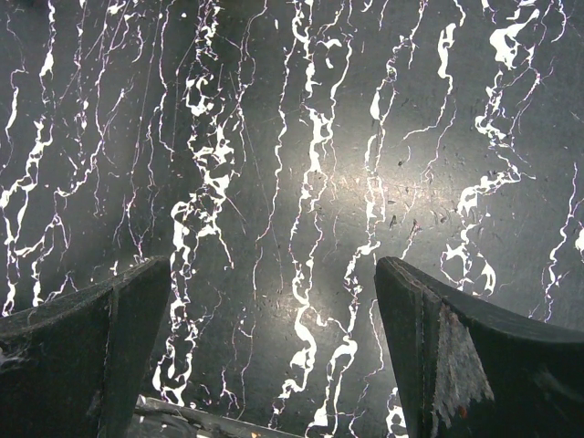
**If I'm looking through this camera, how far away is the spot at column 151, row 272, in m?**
approximately 0.13 m

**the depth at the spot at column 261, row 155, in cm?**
approximately 37 cm

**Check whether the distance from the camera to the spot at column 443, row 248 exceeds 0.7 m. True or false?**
false

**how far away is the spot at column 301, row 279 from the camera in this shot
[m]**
approximately 0.36 m

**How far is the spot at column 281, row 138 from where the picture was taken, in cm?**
approximately 36 cm

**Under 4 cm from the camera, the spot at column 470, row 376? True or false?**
false

